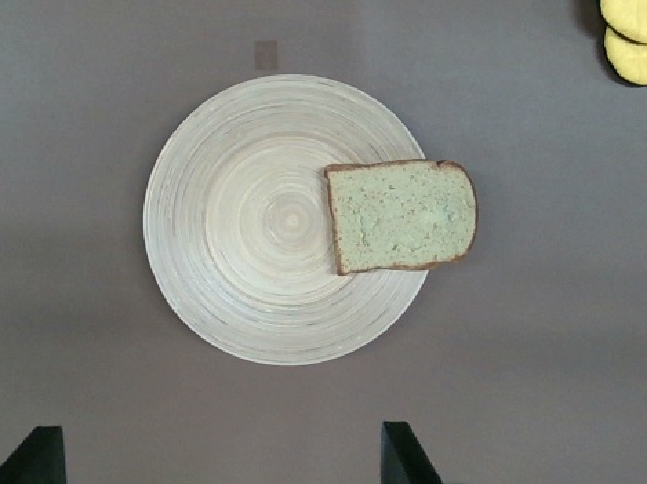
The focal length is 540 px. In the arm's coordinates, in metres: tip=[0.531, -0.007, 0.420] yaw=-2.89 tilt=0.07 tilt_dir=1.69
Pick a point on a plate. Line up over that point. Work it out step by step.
Plate: at (237, 219)
Spot straight below the gripper: (253, 227)
Gap right in the image ≈ -0.017 m
Gap up in the image ≈ 0.009 m
Image right, in the arm's axes = (cos(yaw), sin(yaw)) = (cos(-2.89), sin(-2.89)) = (-0.969, -0.249)
Image up, in the arm's axes = (-sin(yaw), cos(yaw)) = (0.249, -0.969)
Move = gap right · image right + gap up · image up = -0.017 · (-0.969, -0.249) + 0.009 · (0.249, -0.969) = (0.019, -0.004) m
New position = tip + move = (0.531, -0.007) + (0.019, -0.004) = (0.550, -0.011) m
Distance to move = √(0.019² + (-0.004)²) = 0.019 m
Already lined up (within 0.02 m)? 0.019 < 0.02, so yes
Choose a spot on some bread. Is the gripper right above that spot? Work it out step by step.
Bread: at (403, 215)
Spot straight below the gripper: (253, 227)
Gap right in the image ≈ 0.150 m
Gap up in the image ≈ 0.015 m
Image right, in the arm's axes = (cos(yaw), sin(yaw)) = (cos(-2.89), sin(-2.89)) = (-0.969, -0.249)
Image up, in the arm's axes = (-sin(yaw), cos(yaw)) = (0.249, -0.969)
Move = gap right · image right + gap up · image up = 0.150 · (-0.969, -0.249) + 0.015 · (0.249, -0.969) = (-0.142, -0.052) m
New position = tip + move = (0.531, -0.007) + (-0.142, -0.052) = (0.389, -0.059) m
Distance to move = √((-0.142)² + (-0.052)²) = 0.151 m
Lined up (within 0.02 m)? 0.151 ≥ 0.02, so no
